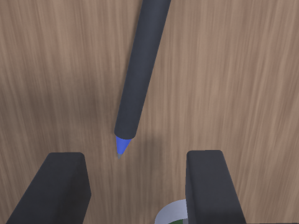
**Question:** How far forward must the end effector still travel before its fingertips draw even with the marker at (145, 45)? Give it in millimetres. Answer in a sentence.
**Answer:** The gripper's remaining advance to be level with the marker at (145, 45) is 42 millimetres.

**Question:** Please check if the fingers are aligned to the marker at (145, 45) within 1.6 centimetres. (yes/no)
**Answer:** no

